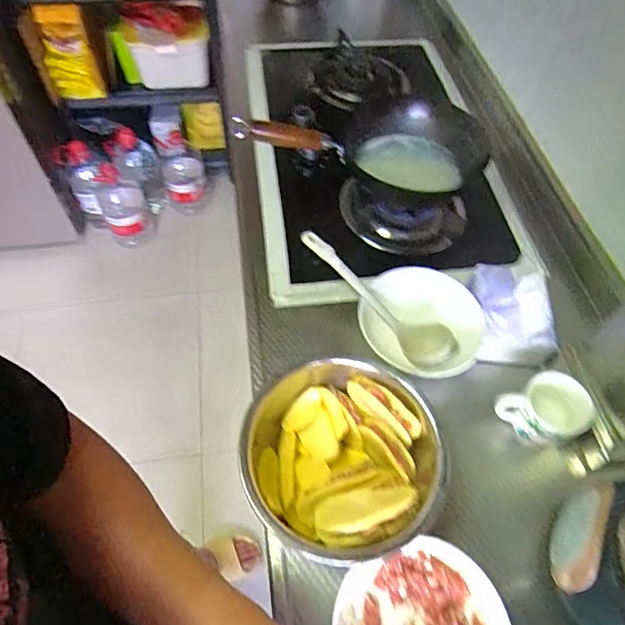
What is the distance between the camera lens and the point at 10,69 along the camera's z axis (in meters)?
1.48

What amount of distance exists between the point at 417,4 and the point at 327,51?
63.4cm

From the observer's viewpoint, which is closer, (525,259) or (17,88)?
(525,259)

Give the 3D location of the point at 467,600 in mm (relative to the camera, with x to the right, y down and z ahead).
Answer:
(168, 313, 512)

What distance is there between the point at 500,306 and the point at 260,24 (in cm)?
120.0

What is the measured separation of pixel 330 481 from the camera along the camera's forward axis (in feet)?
1.83

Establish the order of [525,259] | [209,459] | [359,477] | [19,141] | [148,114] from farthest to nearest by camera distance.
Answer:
[148,114], [19,141], [209,459], [525,259], [359,477]

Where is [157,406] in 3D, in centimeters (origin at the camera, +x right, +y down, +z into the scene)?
(-55.6, 33.6, 169.1)

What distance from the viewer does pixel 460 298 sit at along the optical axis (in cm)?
73.7

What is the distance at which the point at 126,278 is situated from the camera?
182.5 centimetres

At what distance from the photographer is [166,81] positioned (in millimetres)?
1633

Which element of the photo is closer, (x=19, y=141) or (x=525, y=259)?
(x=525, y=259)

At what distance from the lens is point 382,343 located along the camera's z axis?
2.190ft

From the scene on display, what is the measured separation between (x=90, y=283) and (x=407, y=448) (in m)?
1.72

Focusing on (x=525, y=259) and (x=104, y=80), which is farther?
(x=104, y=80)

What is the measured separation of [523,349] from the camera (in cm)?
67.5

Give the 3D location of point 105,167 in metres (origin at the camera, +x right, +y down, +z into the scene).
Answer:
(-0.723, -0.507, 1.644)

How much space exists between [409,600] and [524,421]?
26.0 cm

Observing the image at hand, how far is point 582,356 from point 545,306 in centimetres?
11.3

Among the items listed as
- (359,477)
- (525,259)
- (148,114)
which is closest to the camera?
(359,477)

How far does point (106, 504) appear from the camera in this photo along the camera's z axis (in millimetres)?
326

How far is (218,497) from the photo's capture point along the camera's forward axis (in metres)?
1.34

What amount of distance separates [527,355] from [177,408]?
1.31 metres
